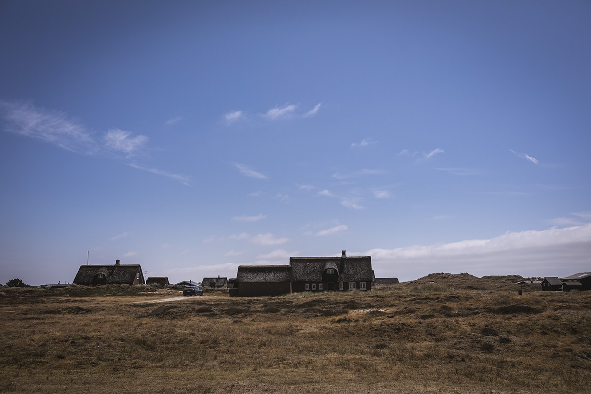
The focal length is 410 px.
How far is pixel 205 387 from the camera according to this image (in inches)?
606

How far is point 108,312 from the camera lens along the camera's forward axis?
3953 cm

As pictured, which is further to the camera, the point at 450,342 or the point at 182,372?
the point at 450,342

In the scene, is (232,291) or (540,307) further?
(232,291)

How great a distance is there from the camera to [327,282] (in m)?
70.5

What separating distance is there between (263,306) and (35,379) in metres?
28.8

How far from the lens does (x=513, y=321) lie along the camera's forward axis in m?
27.3

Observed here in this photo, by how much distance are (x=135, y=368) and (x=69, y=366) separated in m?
3.04

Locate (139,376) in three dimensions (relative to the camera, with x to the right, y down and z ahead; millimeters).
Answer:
(-6655, 7664, 17469)

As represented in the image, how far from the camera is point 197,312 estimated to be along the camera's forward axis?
3922 centimetres

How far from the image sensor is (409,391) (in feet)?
47.8

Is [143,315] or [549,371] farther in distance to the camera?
[143,315]

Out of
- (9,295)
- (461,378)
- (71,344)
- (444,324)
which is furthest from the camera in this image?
(9,295)

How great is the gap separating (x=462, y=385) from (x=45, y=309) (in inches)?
1672

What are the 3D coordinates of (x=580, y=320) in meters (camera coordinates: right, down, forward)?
(17.80, 7.69, 25.52)

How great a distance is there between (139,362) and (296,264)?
53.5 meters

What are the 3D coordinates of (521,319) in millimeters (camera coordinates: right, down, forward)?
(15341, 8314, 27797)

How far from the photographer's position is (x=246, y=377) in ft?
56.6

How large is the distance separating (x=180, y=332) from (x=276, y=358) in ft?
30.3

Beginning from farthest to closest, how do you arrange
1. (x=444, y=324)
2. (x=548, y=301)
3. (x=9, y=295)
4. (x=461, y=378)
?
(x=9, y=295) → (x=548, y=301) → (x=444, y=324) → (x=461, y=378)

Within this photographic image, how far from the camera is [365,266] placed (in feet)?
238

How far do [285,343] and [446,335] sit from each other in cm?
998

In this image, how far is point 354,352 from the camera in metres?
22.2
